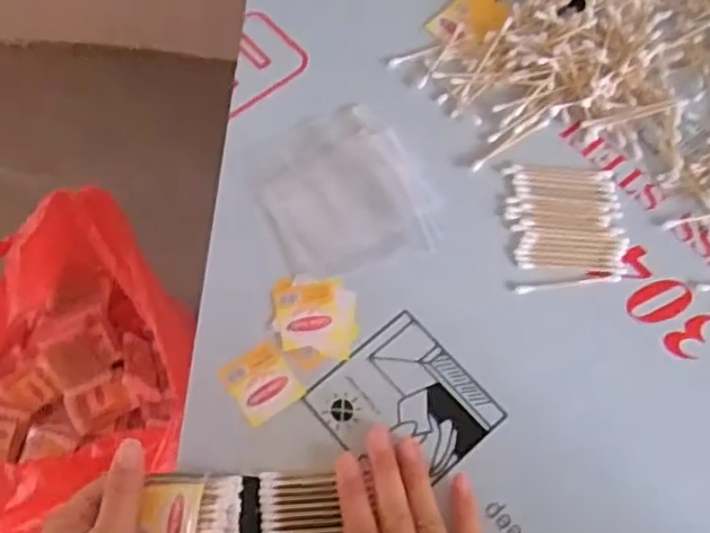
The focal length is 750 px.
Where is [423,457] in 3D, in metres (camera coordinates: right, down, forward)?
(0.041, 0.114, 0.450)

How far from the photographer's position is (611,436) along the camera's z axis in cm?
48.3

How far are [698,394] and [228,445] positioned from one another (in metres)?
0.294

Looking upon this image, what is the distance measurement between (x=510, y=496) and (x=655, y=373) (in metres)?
0.121

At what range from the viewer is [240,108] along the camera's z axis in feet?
1.814

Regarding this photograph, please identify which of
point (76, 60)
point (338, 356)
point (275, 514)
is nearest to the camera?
point (275, 514)

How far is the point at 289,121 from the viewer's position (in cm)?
55.0

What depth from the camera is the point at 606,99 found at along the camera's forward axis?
553 mm

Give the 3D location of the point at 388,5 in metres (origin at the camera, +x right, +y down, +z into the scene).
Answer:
(0.027, -0.208, 0.600)

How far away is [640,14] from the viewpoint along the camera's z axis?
579 millimetres

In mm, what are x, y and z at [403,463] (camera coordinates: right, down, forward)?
(28, 115, 441)

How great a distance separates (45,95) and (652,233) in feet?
2.954

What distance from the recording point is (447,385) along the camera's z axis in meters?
0.472

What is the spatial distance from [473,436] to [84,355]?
55.6 centimetres

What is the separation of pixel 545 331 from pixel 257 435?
199mm

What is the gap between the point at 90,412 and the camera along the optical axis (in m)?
0.851

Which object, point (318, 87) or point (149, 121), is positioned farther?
point (149, 121)

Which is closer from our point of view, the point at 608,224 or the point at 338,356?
the point at 338,356

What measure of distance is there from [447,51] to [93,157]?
0.734 metres

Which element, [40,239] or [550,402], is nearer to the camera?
[550,402]

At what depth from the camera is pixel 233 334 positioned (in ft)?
1.570

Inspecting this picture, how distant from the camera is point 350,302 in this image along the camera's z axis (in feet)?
1.615

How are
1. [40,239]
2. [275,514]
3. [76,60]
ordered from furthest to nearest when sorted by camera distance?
1. [76,60]
2. [40,239]
3. [275,514]
